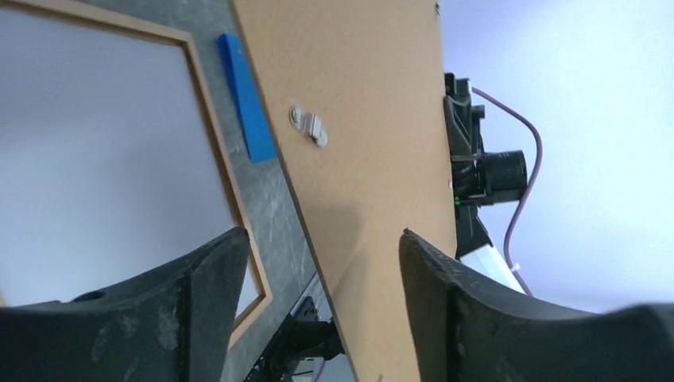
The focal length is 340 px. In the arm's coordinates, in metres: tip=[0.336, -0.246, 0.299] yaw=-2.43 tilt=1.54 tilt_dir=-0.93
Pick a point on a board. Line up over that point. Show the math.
Board: at (345, 55)
Where the gripper would land: (322, 233)
Offset right in the image ≈ -0.035 m, after correcting for the viewing angle (in raw pixels, the point is right of the landing spot)
Offset up in the image ≈ 0.067 m
Image right, in the arm's axes = (cos(yaw), sin(yaw)) = (cos(-2.43), sin(-2.43)) = (-0.757, -0.653)
Image up, in the arm's axes = (-sin(yaw), cos(yaw)) = (0.653, -0.757)
Move = offset right × image right + offset up × image up = -0.035 × (-0.757, -0.653) + 0.067 × (0.653, -0.757) = (0.070, -0.028) m
Goal = tip + move = (0.336, -0.246) + (0.070, -0.028) = (0.406, -0.274) m
Length of the move = √(0.070² + (-0.028)²) = 0.075 m
Lined up to begin with (within 0.02 m)? 0.075 ≥ 0.02, so no
